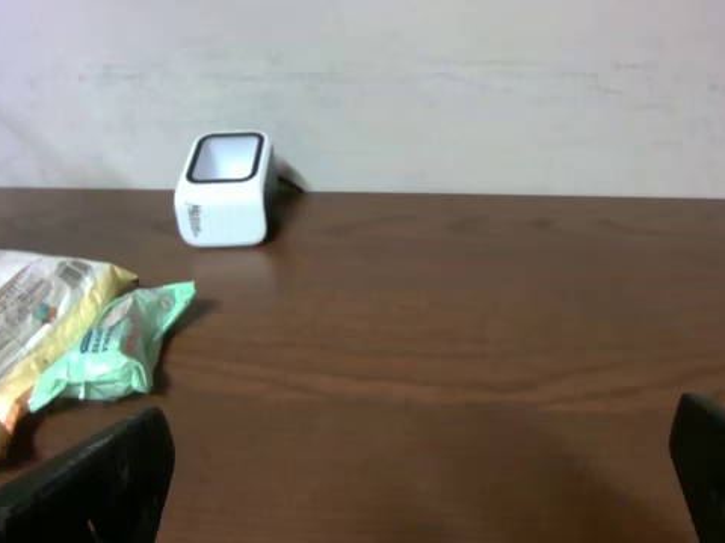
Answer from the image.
What's the spacing between the jaw tips and the green packet (centimeters)?
=> 28.6
Report fingertip-to-yellow snack bag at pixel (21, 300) range. I need it in centimeters.
=> 35.8
60cm forward along the gripper axis — would that still leave it short of the white barcode scanner?
=> no
From the jaws, how far left or right is the white barcode scanner (centimeters)? Count right as positive.
=> -18.3
